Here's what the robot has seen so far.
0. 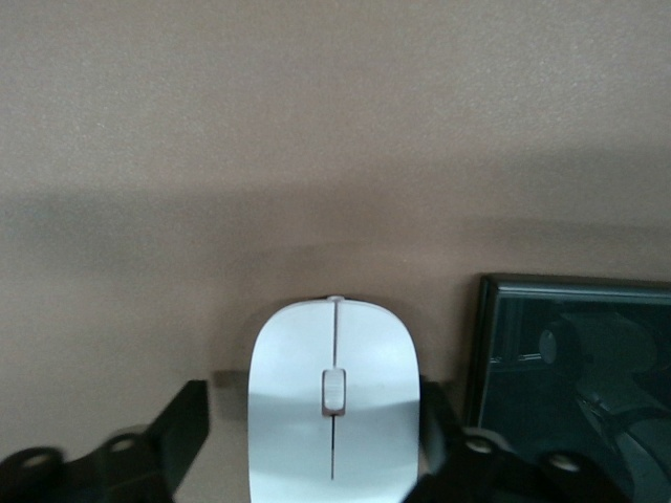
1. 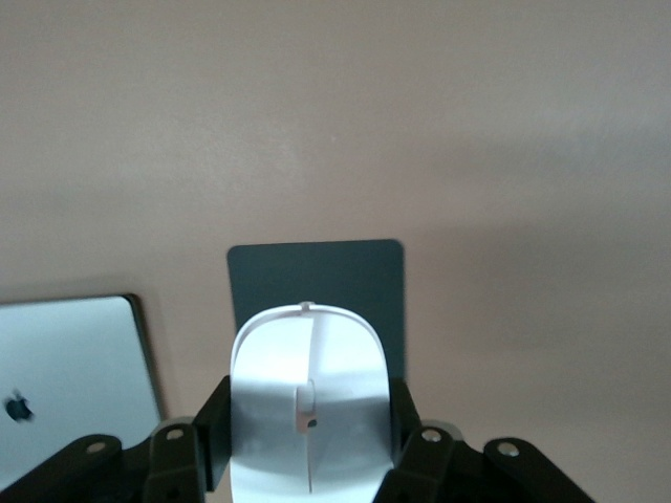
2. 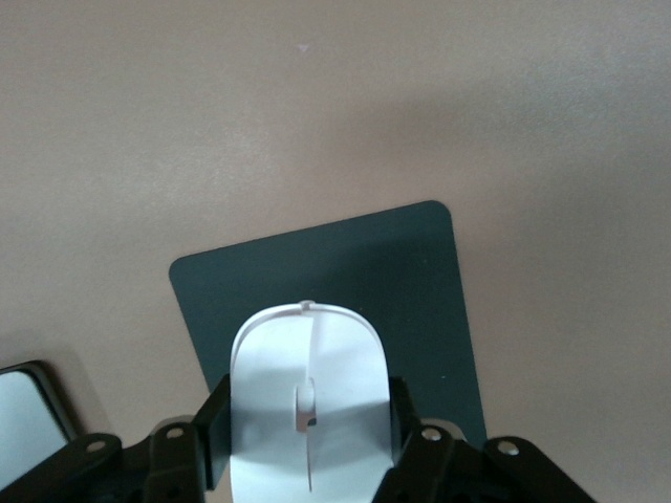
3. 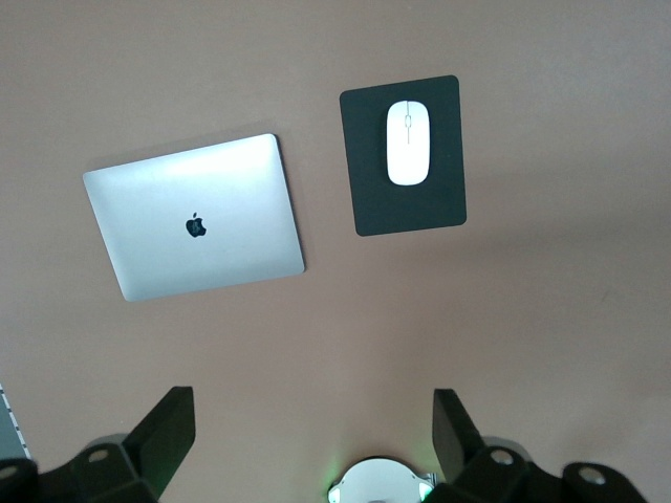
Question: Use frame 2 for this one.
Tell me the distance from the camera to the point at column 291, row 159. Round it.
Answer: 22cm.

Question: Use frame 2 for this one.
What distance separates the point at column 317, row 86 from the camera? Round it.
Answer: 21cm.

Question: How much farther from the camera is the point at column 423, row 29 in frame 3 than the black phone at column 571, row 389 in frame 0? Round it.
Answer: 41cm.

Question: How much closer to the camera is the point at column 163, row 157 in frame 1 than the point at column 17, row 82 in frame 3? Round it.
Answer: 22cm.

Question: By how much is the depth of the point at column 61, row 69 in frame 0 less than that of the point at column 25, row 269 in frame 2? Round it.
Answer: 11cm.

